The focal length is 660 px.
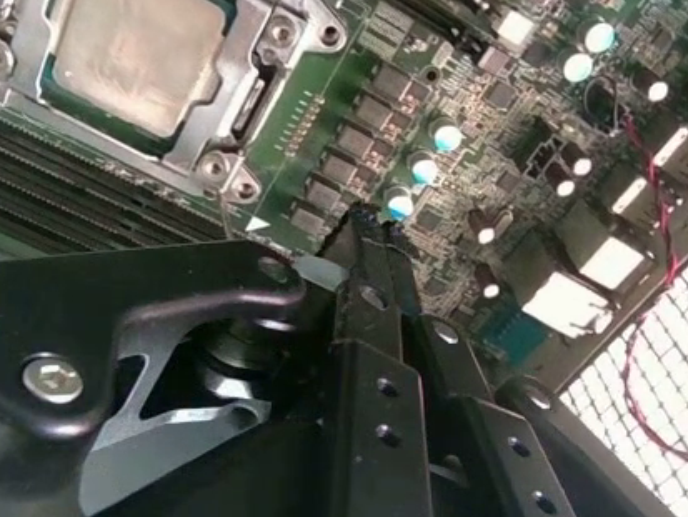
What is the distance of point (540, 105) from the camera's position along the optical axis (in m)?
0.205

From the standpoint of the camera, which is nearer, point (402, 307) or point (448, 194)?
point (402, 307)

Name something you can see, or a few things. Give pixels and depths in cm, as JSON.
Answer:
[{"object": "thin locking lever", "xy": [267, 102], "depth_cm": 19.6}, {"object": "cpu cover", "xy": [262, 27], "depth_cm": 18.5}]

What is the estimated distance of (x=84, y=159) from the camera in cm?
21.1

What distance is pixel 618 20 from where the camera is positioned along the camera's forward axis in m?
0.193

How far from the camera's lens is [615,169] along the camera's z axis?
213 millimetres

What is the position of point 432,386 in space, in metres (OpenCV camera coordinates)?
(0.014, 0.021, 0.107)

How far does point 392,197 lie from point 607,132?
0.213 feet

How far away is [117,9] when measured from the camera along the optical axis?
0.593ft

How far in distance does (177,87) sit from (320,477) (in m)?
0.147

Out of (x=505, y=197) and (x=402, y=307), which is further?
(x=505, y=197)

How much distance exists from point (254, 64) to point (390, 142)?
48 millimetres

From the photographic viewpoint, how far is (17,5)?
18.1 centimetres

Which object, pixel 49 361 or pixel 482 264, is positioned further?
pixel 482 264

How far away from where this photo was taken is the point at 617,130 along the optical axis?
189 millimetres

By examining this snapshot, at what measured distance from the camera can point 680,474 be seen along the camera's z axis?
0.532 ft

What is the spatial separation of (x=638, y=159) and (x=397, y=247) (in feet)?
0.334

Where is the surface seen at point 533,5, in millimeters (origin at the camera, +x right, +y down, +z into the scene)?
(49, -65, 174)
